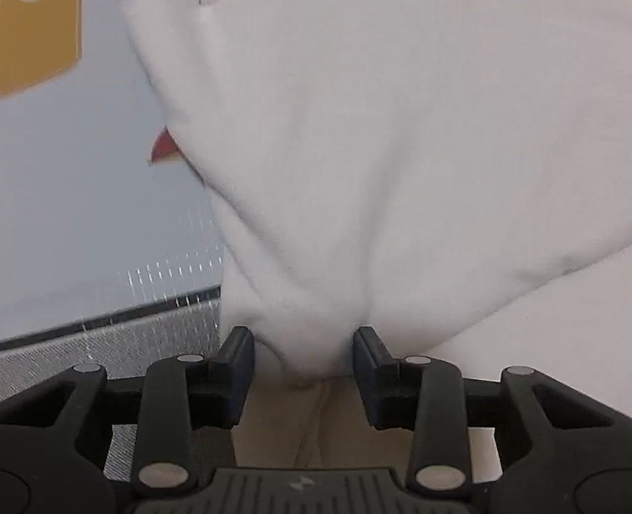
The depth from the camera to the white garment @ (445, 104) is 0.198 metres.
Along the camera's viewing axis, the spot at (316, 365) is 0.163 metres out.
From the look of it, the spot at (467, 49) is 0.210 metres from the camera.
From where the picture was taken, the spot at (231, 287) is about 0.172 metres away.
